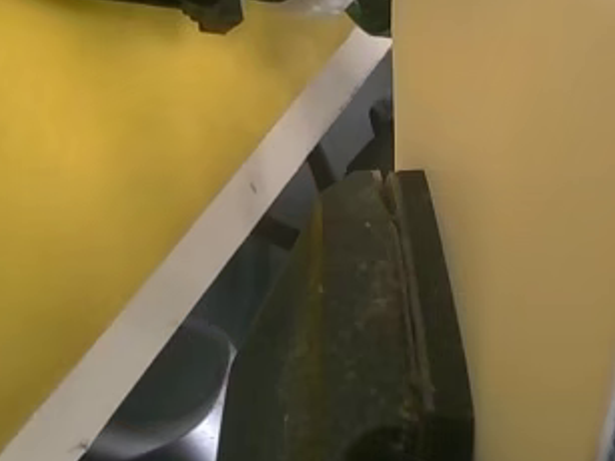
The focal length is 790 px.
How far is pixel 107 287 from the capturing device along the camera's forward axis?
0.601 feet

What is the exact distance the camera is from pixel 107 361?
180mm

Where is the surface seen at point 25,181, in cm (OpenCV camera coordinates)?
(-6.0, -1.1, 17.0)

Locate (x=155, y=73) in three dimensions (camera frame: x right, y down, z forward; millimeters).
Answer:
(-41, -42, 210)

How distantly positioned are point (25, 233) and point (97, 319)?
2.5 centimetres

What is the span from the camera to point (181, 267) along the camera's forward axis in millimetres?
205

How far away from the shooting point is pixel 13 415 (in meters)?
0.158

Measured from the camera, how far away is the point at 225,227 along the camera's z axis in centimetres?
22.3

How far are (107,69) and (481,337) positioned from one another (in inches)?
6.19

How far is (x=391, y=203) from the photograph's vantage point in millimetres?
77

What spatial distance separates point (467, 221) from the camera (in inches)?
2.46

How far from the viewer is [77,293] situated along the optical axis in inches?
6.92

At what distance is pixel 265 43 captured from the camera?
0.854 ft

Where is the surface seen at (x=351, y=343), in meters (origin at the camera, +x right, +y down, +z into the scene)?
(0.003, 0.009, 0.063)
